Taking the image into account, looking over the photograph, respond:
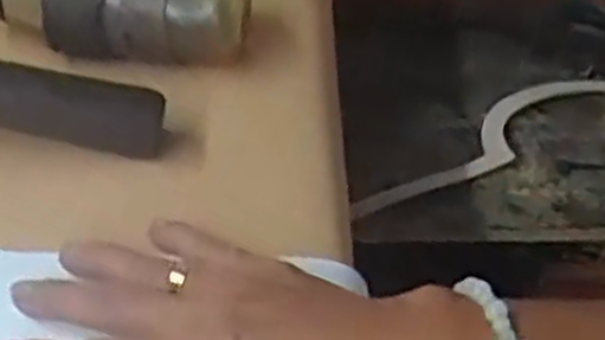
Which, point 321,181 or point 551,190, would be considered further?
point 551,190

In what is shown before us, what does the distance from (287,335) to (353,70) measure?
34.2 centimetres

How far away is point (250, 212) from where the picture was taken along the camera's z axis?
39.9 cm

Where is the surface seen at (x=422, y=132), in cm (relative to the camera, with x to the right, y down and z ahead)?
(8.0, -2.6, 62.1)

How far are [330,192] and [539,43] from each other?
364 millimetres

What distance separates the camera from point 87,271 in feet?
1.19

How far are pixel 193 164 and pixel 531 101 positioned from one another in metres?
0.33

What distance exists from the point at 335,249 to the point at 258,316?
0.07 m

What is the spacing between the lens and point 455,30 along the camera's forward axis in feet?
2.28

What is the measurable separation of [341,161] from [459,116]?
23.9 centimetres

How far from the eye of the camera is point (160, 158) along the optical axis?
40.6 cm

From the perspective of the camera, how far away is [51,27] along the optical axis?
0.42 metres

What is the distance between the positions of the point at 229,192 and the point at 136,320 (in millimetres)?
85

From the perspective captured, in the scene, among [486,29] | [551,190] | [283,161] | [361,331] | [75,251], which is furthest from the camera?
[486,29]

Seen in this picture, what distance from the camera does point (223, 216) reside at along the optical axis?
1.306ft

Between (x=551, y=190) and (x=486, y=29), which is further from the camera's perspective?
(x=486, y=29)

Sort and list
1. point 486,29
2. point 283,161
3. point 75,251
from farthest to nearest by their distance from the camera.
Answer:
point 486,29 > point 283,161 > point 75,251

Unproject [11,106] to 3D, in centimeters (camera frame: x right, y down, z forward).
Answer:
(-12.4, -2.7, 39.0)

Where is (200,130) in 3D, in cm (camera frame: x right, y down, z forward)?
(-4.6, -1.8, 41.7)

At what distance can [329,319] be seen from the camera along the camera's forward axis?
0.33 metres

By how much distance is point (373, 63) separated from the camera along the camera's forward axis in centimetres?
65.2

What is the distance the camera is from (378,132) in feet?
2.00
